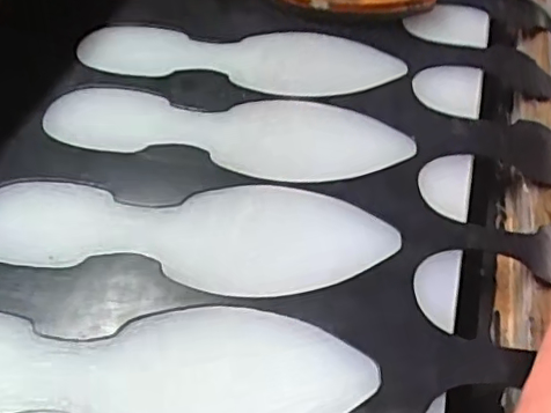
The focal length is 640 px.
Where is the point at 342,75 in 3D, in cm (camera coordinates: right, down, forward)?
(5.9, -11.5, 56.1)

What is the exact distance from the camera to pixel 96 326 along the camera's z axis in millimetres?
396

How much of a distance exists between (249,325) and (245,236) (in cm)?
7.6

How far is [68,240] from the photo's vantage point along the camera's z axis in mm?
442

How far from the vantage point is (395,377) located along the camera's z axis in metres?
0.377

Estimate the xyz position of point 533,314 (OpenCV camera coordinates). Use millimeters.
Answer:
(178, 75, 434)

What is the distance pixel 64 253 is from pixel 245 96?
20.0 cm

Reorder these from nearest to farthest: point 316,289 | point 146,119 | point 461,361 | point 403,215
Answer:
point 461,361 → point 316,289 → point 403,215 → point 146,119

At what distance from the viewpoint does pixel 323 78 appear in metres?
0.559

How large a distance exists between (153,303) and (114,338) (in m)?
0.031

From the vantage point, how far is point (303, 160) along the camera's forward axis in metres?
0.492

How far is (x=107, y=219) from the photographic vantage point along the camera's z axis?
17.90 inches

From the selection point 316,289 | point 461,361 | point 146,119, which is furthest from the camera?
point 146,119

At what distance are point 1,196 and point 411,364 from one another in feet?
0.995

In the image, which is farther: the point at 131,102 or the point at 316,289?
the point at 131,102

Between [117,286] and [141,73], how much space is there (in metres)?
0.225

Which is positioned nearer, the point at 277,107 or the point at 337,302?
the point at 337,302

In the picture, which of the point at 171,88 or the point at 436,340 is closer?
the point at 436,340

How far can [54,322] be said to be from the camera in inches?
15.73

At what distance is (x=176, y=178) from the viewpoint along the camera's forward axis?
1.560 feet

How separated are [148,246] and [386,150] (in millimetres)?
197

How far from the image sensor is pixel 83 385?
0.373 meters

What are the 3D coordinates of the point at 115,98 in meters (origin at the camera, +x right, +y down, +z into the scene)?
(-0.133, -0.090, 0.546)
